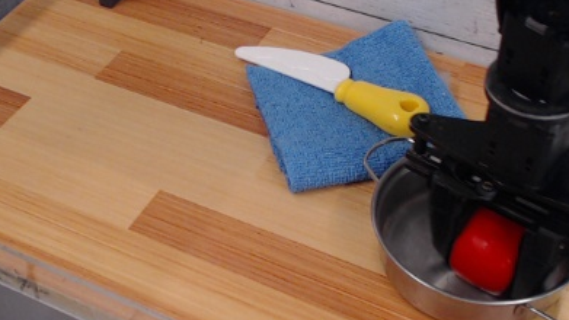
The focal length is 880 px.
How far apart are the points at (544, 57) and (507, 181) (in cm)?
6.7
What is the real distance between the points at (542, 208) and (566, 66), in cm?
8.4
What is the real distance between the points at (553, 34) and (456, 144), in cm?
8.5
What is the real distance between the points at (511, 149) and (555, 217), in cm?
4.3
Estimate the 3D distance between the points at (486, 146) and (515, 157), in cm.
1.3
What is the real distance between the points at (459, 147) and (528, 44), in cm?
7.2
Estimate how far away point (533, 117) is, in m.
0.333
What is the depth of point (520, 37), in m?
0.327
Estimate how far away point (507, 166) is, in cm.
36.6
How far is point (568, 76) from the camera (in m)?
0.326
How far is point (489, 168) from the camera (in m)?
0.373
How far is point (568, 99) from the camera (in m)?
0.338
